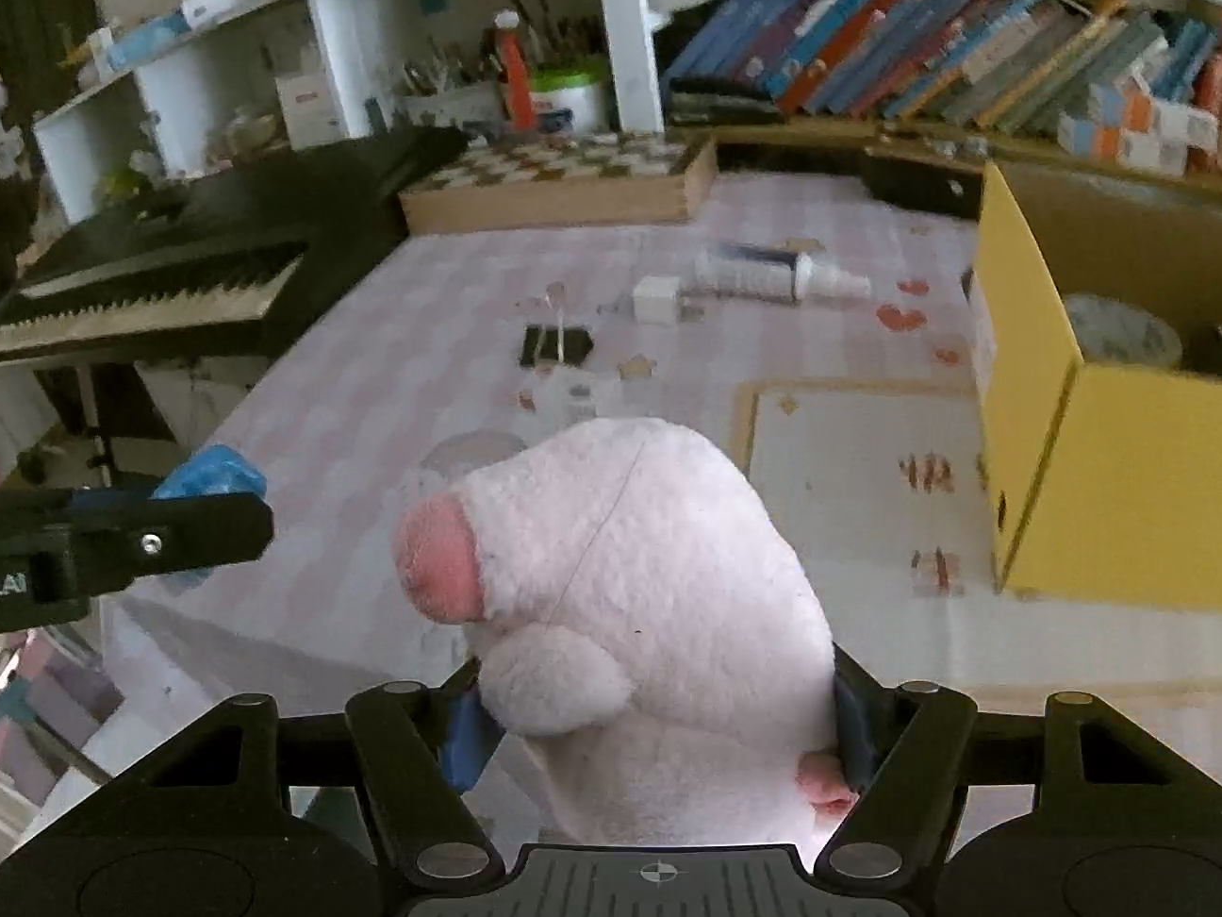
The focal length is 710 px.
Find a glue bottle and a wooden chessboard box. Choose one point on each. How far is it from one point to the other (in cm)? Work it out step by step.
Glue bottle: at (761, 274), depth ≈ 44.9 cm
Wooden chessboard box: at (588, 179), depth ≈ 56.6 cm
Difference across the image ≈ 17.9 cm
Depth difference = 56.6 − 44.9 = 11.7 cm
Straight-line distance = √(difference across the image² + depth difference²) = √(17.9² + 11.7²) = 21.4 cm
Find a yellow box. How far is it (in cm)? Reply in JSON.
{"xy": [1132, 486], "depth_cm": 21.6}
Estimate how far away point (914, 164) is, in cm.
53.8
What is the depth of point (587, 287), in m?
0.504
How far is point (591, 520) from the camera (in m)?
0.105
